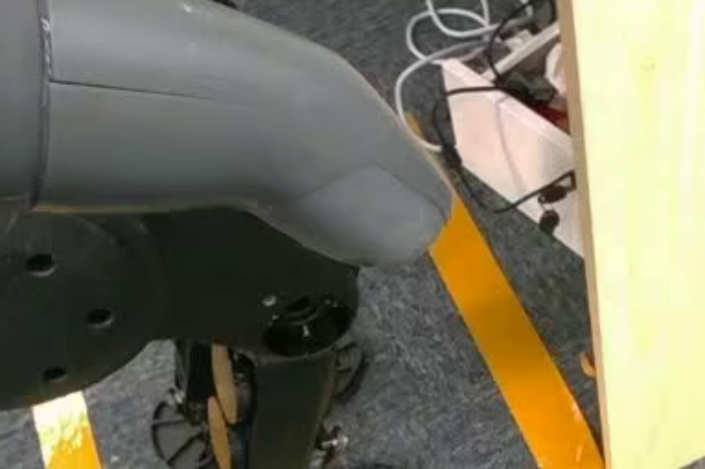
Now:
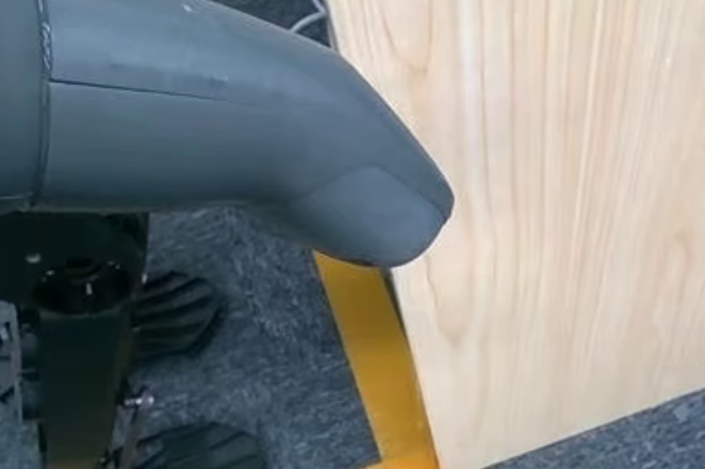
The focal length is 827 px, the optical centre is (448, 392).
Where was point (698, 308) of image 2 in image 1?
out of view
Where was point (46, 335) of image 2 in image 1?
[261, 382]
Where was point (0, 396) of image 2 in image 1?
[168, 460]
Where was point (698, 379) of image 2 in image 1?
out of view
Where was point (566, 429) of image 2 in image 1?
out of view
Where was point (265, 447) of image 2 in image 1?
out of view
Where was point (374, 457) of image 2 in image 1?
out of view
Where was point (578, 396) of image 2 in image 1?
out of view
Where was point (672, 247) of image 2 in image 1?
out of view
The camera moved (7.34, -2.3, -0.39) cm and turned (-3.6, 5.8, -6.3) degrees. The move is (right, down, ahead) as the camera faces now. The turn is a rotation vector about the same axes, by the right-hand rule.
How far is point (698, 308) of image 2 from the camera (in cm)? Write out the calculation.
Same point in image 1: out of view, so can't triangulate
Depth ≈ 64.8 cm
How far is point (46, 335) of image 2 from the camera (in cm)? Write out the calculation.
Same point in image 1: (261, 382)
Lens distortion: small
With the camera's turn undone = (261, 382) rotated by (3.6, -5.8, 6.3) degrees = (175, 303)
Disparity in x = 175 − 46 = 129 px
Pixels from centre = 175 − 448 = -273 px
Depth = (focal length × move right − pixels from centre × move ahead) ÷ disparity = (827 × 7.34 − (-273) × (-0.39)) ÷ 129 = (6070.18 − 106.47) ÷ 129 = 5963.71 ÷ 129 = 46.2 cm
